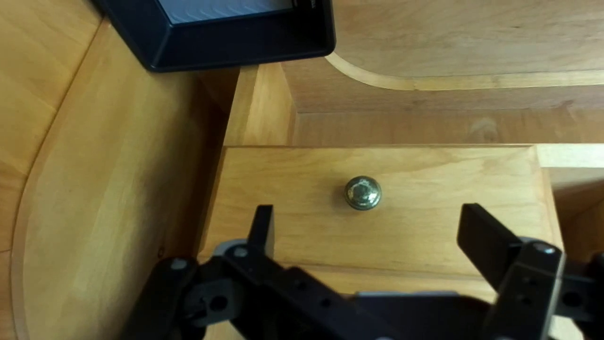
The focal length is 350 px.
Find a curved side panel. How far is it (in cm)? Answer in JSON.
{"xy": [94, 212], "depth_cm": 26.2}
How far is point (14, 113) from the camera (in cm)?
21.4
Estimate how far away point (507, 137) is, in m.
0.384
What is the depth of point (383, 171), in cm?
22.1
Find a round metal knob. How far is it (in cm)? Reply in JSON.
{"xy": [363, 192], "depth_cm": 20.6}
